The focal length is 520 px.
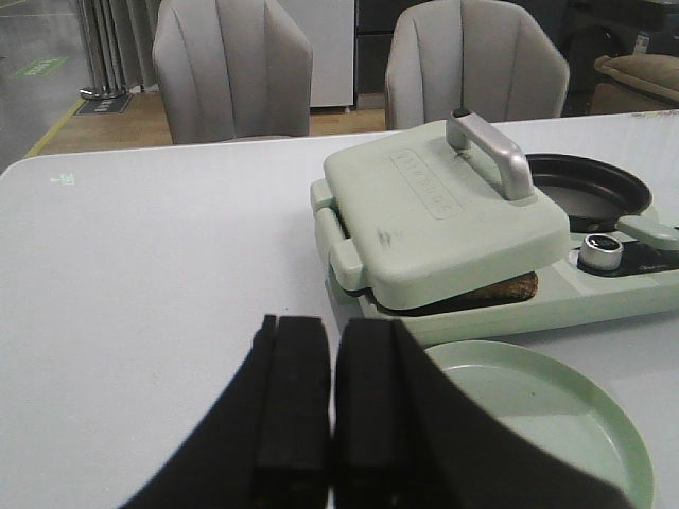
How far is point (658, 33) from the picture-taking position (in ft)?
5.879

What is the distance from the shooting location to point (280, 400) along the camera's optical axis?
0.279ft

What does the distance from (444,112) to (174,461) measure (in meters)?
1.437

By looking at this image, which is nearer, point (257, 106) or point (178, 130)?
point (178, 130)

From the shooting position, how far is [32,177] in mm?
783

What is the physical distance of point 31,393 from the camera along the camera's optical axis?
1.392ft

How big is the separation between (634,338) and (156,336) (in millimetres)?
435

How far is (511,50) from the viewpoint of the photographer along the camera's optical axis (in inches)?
53.94

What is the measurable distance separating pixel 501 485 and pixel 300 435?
0.030 m

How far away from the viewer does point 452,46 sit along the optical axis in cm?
138.7

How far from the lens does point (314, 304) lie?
0.519 metres

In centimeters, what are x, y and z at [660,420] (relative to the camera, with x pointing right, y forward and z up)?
(24.2, 39.6, -14.3)

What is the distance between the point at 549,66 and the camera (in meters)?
1.323

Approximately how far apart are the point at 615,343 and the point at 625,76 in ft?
5.036

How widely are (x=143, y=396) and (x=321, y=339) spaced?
371mm

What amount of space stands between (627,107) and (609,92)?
0.328ft

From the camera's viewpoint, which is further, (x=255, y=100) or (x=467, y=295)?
(x=255, y=100)

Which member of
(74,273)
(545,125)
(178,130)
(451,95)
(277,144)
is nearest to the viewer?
(74,273)

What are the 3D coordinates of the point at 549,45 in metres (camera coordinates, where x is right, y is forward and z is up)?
(0.526, 1.323, 0.469)

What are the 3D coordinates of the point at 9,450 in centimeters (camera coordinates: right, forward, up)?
(-24.0, 37.9, -15.9)

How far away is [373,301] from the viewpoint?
42.8cm

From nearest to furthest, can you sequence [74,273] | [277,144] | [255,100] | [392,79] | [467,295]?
[467,295], [74,273], [277,144], [392,79], [255,100]

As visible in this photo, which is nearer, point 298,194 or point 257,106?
point 298,194
